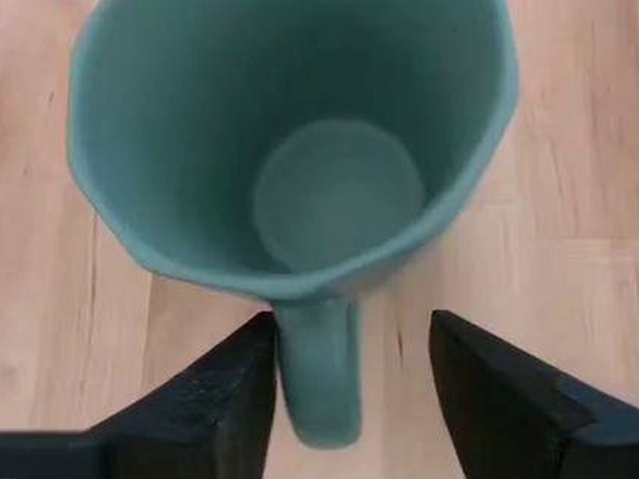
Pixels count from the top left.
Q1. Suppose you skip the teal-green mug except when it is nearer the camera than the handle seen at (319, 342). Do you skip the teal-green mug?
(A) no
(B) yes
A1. (B)

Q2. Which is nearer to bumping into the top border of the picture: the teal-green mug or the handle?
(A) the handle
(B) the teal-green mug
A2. (B)

